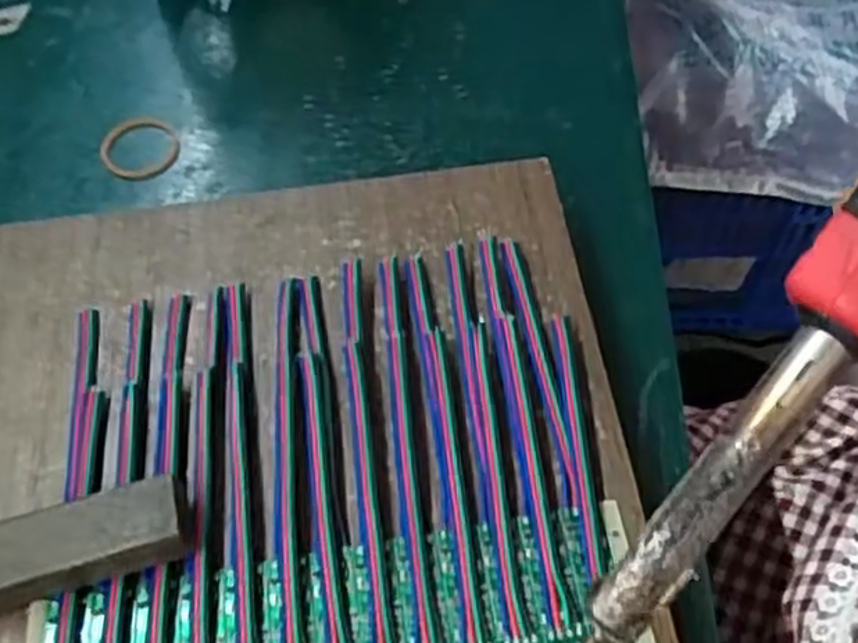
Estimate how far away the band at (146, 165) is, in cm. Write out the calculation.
Edge pixels: (98, 149), (181, 149)
Actual size ≈ 3.5 cm
Size in pixels = 181 − 98 = 83 px
Focal length ≈ 890 px
Distance = focal length × actual size / size in pixels = 890 × 3.5 / 83 = 37.5 cm
